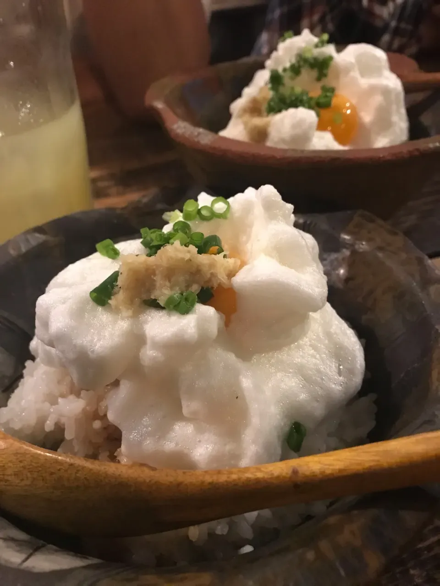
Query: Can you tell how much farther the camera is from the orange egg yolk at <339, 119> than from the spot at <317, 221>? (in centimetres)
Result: 6.4
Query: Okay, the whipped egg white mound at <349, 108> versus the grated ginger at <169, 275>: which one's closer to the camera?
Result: grated ginger
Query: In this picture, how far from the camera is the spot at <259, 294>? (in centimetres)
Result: 23.7
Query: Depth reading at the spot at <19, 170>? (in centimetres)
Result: 33.2
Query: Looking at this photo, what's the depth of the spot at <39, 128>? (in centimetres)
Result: 33.7
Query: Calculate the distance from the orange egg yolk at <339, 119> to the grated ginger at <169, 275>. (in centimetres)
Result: 16.2
